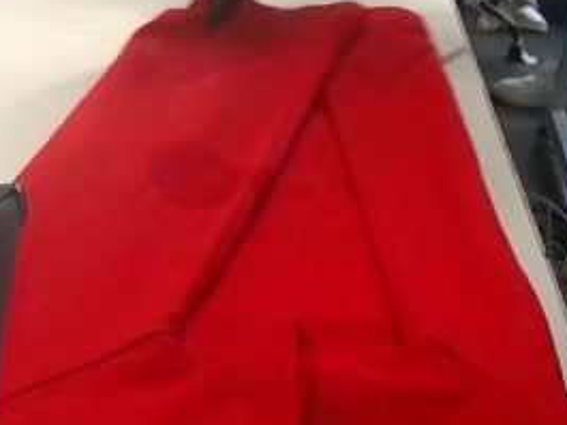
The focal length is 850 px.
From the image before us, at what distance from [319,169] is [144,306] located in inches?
4.45

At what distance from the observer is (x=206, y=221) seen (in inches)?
11.64

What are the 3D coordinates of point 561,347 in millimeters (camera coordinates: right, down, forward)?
(86, 42, 274)

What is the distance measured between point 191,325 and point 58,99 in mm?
176

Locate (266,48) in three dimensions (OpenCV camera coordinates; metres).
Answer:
(-0.009, -0.084, 0.426)

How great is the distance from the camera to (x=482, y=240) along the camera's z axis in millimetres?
315

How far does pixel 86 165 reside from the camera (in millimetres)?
321

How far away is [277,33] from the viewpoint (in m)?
0.441

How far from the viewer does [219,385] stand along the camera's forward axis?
230 mm

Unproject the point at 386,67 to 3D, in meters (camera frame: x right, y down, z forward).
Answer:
(0.051, -0.074, 0.429)

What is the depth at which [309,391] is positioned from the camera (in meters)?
0.236

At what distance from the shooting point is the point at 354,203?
324 mm

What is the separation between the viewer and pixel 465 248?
1.008ft

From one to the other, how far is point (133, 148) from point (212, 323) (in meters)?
0.109

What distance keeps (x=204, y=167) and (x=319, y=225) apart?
0.171 feet

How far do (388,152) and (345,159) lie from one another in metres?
0.021

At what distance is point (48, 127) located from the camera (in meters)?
0.361

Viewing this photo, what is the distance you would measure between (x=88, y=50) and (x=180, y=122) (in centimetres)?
10.8
